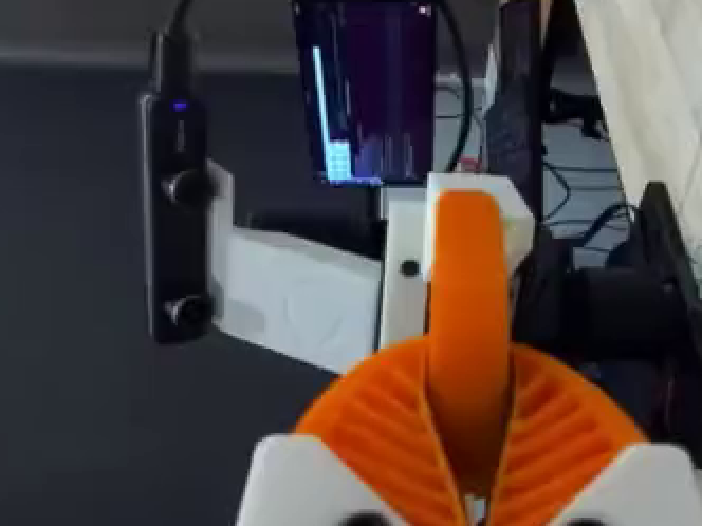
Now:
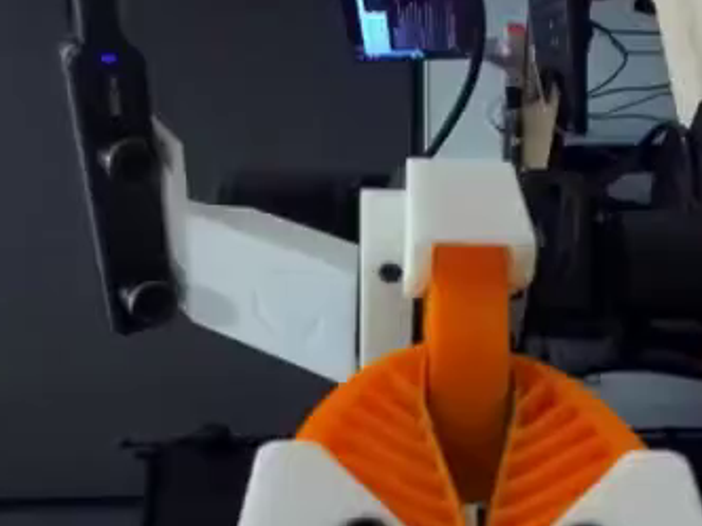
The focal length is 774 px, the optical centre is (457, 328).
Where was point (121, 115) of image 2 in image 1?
[184, 152]
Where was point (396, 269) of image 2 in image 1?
[415, 264]
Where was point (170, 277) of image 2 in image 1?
[208, 293]
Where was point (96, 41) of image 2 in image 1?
[169, 92]
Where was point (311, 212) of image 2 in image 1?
[332, 237]
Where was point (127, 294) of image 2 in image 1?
[172, 306]
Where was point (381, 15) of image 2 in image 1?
[345, 145]
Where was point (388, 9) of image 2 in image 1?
[351, 139]
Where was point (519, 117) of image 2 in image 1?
hidden
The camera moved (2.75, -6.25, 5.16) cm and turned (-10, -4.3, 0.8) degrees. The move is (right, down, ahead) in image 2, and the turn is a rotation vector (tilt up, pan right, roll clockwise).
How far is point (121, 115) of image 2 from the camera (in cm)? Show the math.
Same point in image 1: (184, 152)
Lens distortion: small
Without the rotation = (184, 152) rotated by (10, 4.3, -0.8) degrees = (231, 12)
Shift in x = 231 - 121 = 110 px
Pixels from centre = 231 - 457 = -226 px
Depth = (focal length * move right - pixels from centre * move ahead) / shift = (774 * 2.75 - (-226) * 5.16) / 110 = (2128.5 - (-1166.16)) / 110 = 3294.66 / 110 = 30.0 cm
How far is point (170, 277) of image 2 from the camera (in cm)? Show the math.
Same point in image 1: (208, 293)
Lens distortion: small
Without the rotation = (208, 293) rotated by (10, 4.3, -0.8) degrees = (265, 160)
Shift in y = 160 - 277 = -117 px
Pixels from centre = 160 - 328 = -168 px
Depth = (focal length * move down - pixels from centre * move ahead) / shift = (774 * (-6.25) - (-168) * 5.16) / (-117) = (-4837.5 - (-866.88)) / (-117) = -3970.62 / (-117) = 33.9 cm
